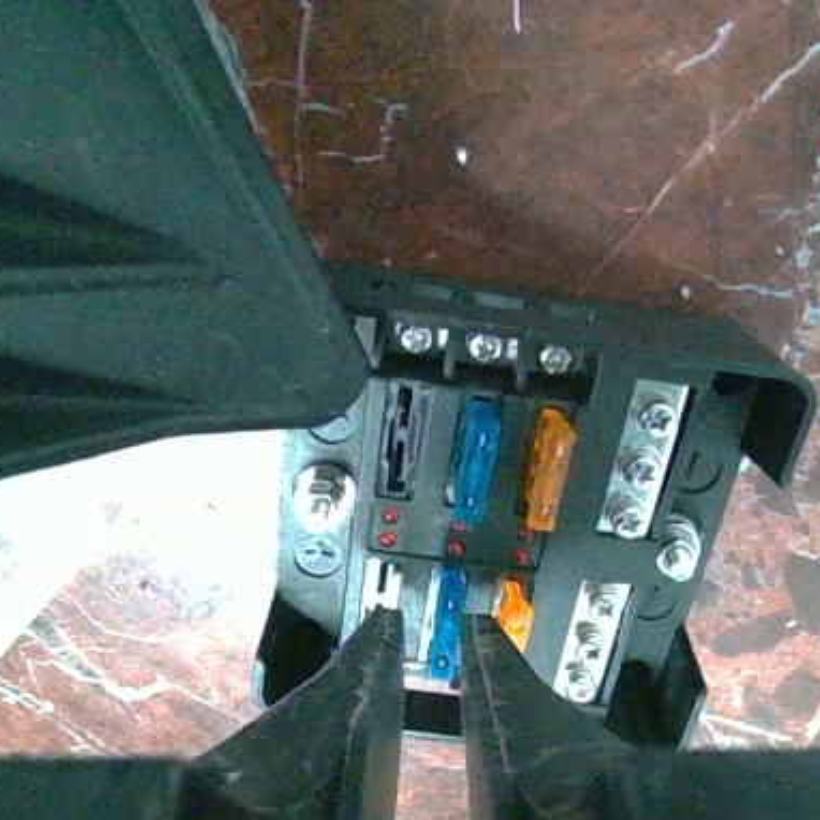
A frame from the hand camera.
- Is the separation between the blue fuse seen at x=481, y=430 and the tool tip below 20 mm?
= No.
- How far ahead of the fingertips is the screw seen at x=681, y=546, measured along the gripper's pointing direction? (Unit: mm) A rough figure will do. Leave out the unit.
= 13
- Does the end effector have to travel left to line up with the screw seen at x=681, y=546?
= No.
